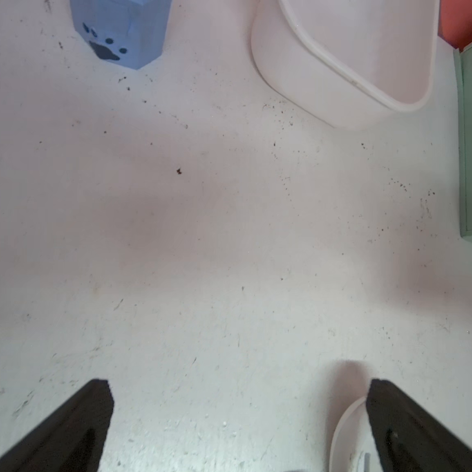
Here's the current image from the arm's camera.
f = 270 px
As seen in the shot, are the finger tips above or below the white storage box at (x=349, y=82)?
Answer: The finger tips appear below the white storage box at (x=349, y=82) in the shot.
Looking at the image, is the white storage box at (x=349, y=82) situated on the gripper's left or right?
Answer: Right, as far as I can tell.
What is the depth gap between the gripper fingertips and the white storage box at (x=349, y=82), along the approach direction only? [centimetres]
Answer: About 17.5 centimetres, forward only.
